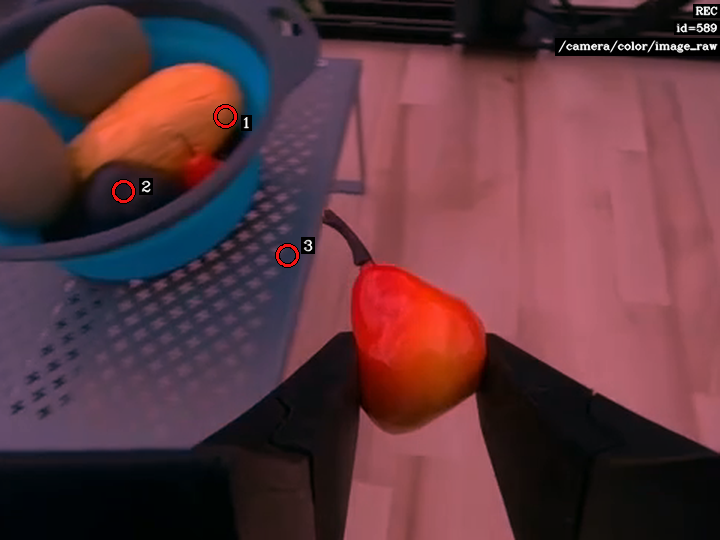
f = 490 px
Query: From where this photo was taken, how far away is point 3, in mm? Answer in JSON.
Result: {"value_mm": 291}
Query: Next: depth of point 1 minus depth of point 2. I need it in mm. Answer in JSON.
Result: {"value_mm": 42}
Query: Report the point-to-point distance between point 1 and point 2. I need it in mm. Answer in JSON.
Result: {"value_mm": 78}
